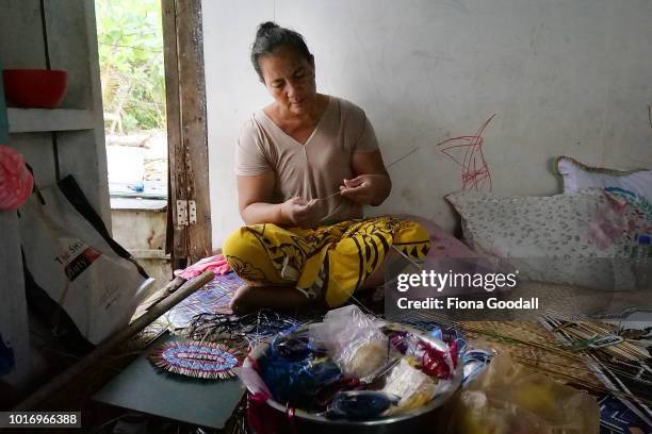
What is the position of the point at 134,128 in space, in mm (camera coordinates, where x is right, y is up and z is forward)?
(-1266, 589, 3023)

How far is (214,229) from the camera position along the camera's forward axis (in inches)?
94.7

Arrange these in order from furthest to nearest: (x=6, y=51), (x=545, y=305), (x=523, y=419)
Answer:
(x=545, y=305) → (x=6, y=51) → (x=523, y=419)

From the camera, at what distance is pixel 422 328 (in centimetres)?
160

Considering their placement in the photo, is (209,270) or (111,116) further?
(111,116)

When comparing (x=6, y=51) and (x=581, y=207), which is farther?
(x=581, y=207)

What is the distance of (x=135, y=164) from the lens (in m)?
2.98

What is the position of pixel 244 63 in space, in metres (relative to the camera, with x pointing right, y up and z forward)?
(-0.39, 0.74, 2.19)

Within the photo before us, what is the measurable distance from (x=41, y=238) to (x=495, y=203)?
73.1 inches

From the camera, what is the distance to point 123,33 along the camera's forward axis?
9.18ft

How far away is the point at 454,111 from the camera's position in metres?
2.23

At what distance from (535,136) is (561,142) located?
138 mm

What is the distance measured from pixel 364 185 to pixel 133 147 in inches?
74.7

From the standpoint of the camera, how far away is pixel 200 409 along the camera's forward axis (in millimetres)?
1152

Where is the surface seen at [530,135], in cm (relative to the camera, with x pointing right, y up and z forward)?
(101, 40, 226)

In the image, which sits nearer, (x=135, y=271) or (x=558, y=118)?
(x=135, y=271)

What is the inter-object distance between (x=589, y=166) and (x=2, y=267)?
2431 millimetres

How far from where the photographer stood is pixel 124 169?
2.96 m

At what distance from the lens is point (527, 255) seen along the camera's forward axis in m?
1.99

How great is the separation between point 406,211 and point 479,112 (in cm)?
60

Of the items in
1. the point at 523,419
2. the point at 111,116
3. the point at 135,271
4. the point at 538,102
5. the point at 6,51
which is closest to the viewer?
the point at 523,419

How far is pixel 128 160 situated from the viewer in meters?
2.99

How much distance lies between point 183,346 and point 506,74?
6.14 feet
